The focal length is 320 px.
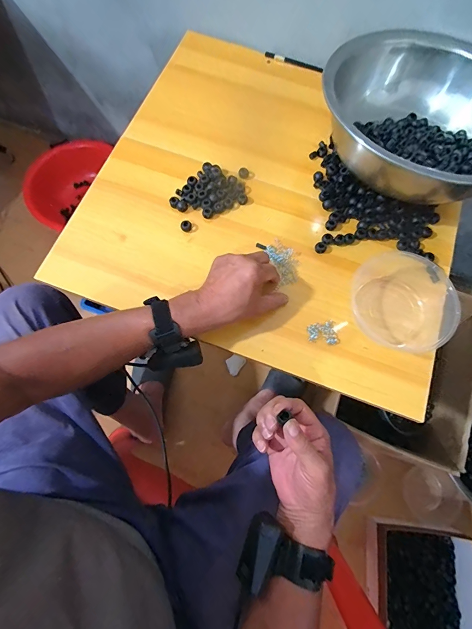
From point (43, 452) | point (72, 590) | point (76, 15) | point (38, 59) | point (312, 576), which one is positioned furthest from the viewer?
point (38, 59)

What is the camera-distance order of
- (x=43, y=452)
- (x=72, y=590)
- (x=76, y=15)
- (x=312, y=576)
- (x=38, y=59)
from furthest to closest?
(x=38, y=59)
(x=76, y=15)
(x=43, y=452)
(x=312, y=576)
(x=72, y=590)

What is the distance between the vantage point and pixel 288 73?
0.600 meters

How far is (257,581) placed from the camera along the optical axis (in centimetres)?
33.1

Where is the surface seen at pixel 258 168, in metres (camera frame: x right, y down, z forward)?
(0.039, -0.248, 0.546)

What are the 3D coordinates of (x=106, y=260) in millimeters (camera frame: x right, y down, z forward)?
(-194, -81, 481)

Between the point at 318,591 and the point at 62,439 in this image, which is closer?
the point at 318,591

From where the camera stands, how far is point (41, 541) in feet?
0.952

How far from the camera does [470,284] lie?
39.11 inches

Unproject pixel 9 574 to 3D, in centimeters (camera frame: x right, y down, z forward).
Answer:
(-17.0, 19.5, 24.0)

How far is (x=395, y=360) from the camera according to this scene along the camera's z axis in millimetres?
449

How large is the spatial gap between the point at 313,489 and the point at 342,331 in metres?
0.215

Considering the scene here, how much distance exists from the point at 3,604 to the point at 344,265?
50.9 cm

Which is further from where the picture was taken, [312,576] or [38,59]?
[38,59]

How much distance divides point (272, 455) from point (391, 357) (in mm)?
214

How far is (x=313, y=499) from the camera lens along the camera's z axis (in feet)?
1.133

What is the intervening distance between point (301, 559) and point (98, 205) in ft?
1.773

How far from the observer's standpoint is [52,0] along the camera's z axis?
745mm

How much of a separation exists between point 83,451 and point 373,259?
0.529 meters

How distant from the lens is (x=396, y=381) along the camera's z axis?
44.2cm

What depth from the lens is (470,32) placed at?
0.493m

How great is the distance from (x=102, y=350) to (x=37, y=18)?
0.929 metres

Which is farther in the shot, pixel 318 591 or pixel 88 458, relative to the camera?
pixel 88 458
